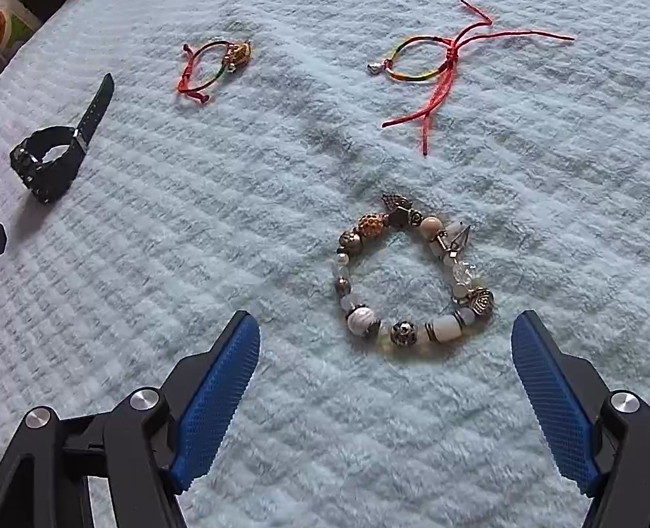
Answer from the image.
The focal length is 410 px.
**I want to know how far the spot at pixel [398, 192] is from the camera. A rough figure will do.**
Around 0.19 m.

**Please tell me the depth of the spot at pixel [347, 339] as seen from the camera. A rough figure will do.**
Around 0.16 m.

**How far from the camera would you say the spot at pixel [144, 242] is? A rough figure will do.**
Around 0.22 m.

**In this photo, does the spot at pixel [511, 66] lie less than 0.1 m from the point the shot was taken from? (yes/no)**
No.

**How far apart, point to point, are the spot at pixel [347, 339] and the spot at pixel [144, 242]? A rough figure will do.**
Around 0.13 m.

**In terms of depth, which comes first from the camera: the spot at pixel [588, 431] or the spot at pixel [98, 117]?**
The spot at pixel [588, 431].

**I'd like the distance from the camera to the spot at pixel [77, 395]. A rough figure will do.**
Around 0.19 m.

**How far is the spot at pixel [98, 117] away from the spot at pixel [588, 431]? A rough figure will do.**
Around 0.39 m.

